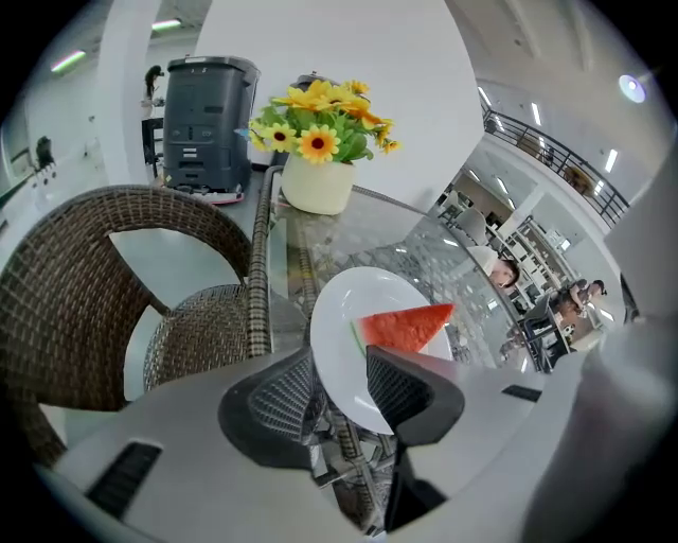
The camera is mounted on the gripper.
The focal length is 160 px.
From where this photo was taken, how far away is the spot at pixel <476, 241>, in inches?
55 in.
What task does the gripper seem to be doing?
Picking up or placing a watermelon slice
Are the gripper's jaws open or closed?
The gripper's jaws are open.
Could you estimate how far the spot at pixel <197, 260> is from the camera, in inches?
28 in.
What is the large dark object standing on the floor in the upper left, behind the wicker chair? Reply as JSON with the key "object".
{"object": "trash bin"}
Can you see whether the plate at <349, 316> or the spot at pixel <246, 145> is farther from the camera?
The spot at pixel <246, 145>.
